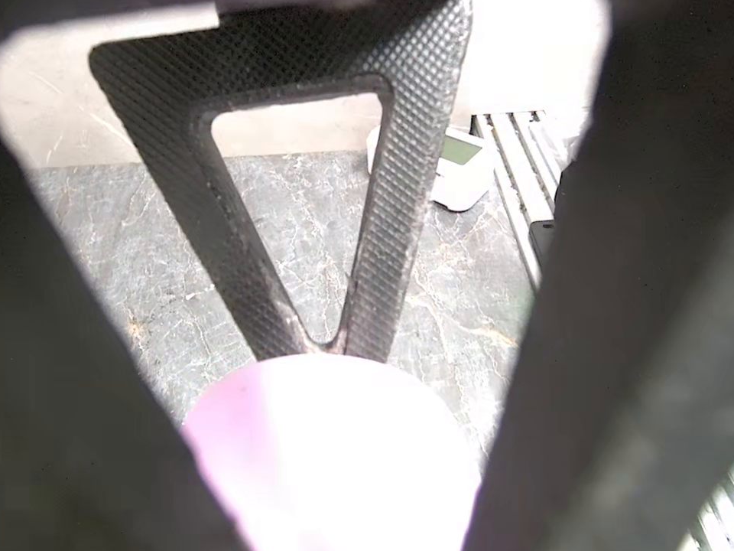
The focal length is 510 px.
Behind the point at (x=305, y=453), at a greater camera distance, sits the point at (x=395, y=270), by 3.4 cm.
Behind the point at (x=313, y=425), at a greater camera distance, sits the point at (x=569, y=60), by 57.7 cm.
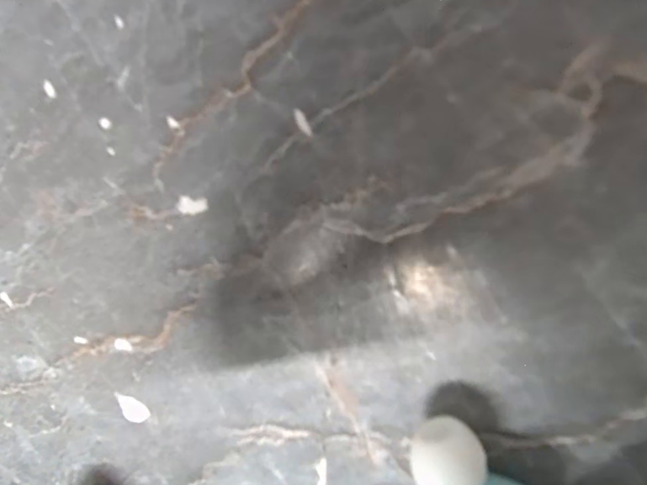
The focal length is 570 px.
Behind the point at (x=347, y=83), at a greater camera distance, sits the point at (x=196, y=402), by 4.3 cm.
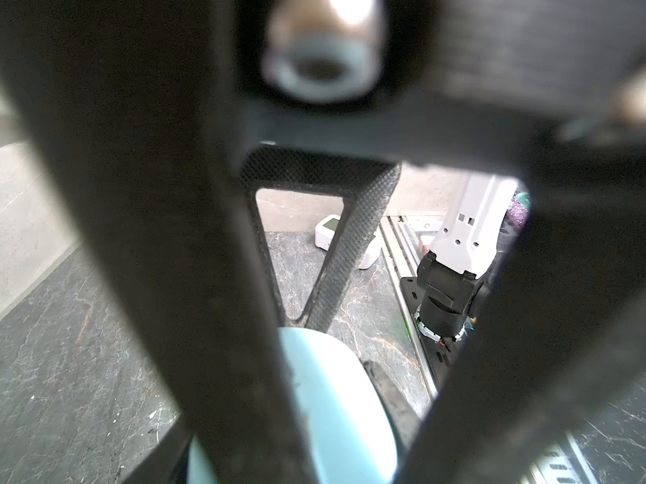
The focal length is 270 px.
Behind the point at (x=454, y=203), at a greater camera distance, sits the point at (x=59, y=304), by 12.0 cm.
